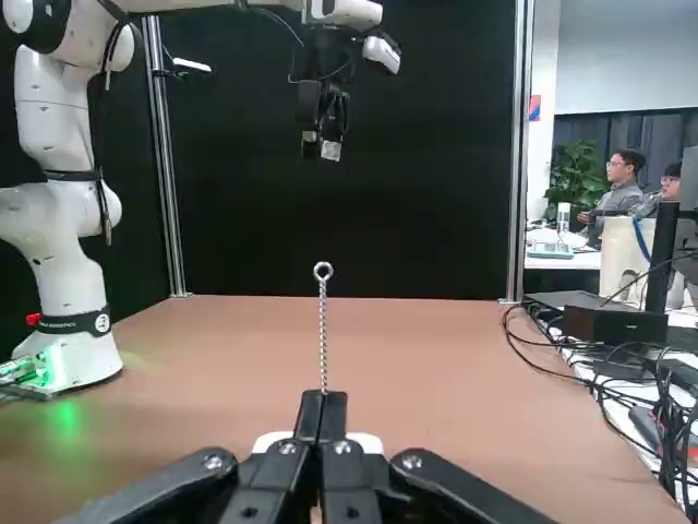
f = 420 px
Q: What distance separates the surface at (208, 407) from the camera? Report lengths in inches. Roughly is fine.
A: The depth is 29 in.
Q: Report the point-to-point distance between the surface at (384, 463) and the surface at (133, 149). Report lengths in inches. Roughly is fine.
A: About 56 in, straight-line.
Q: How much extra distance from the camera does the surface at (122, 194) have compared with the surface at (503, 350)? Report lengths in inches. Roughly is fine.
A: The surface at (122, 194) is farther by 11 in.
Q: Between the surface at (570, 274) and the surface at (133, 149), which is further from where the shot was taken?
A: The surface at (570, 274) is the more distant one.
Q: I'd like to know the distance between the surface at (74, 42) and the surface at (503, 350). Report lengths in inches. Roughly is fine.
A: Around 40 in.
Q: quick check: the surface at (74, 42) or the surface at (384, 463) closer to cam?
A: The surface at (384, 463), by the look of it.
